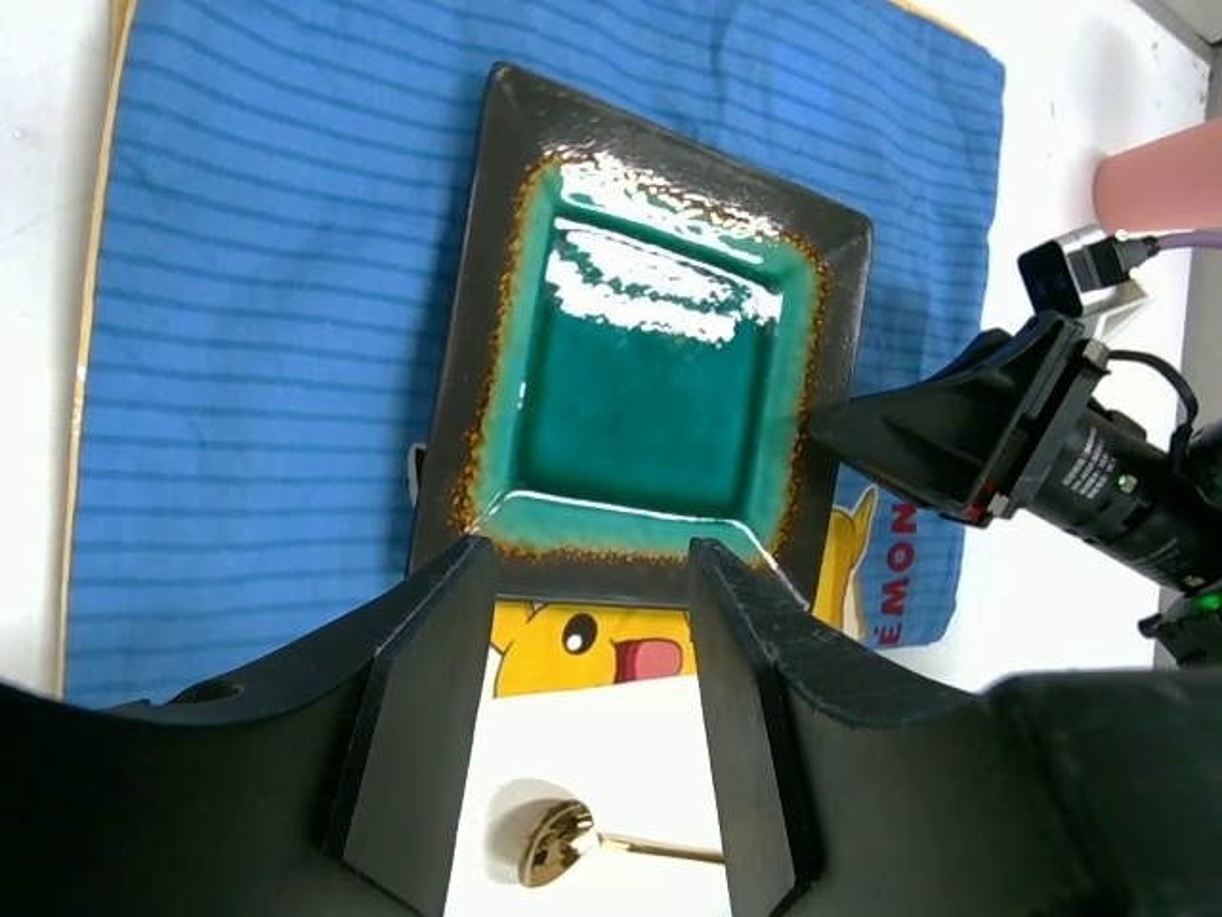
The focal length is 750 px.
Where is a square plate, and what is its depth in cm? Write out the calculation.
Pixel: (659, 300)
Endpoints: (607, 602), (685, 141)
Apparent span = √((685 − 607)² + (602 − 141)²) = 468 px
Physical span ≈ 20.9 cm
Distance = focal length × physical span ÷ apparent span = 750 × 20.9 ÷ 468 = 33.5 cm
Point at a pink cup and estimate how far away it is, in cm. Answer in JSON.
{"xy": [1159, 186], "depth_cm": 54.5}
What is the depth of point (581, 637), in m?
0.343
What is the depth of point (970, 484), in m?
0.337
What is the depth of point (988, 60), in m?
0.460
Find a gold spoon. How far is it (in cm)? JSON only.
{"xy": [562, 839], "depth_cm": 33.6}
